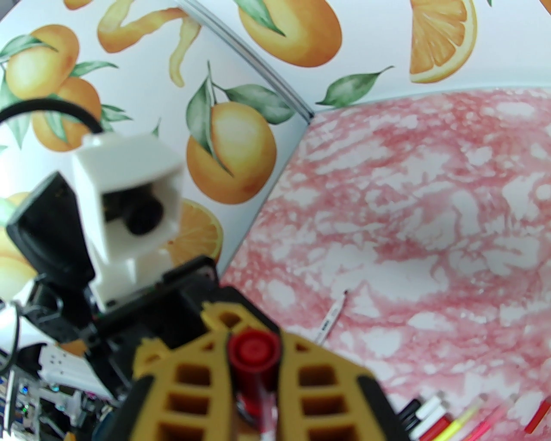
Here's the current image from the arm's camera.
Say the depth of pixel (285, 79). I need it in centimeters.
77.6
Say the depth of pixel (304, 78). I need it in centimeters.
72.9
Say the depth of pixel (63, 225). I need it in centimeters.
15.4
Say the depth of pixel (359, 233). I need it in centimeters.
46.0
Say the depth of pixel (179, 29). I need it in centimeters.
63.2
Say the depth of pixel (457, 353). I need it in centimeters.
23.4
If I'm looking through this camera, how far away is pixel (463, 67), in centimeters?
39.4
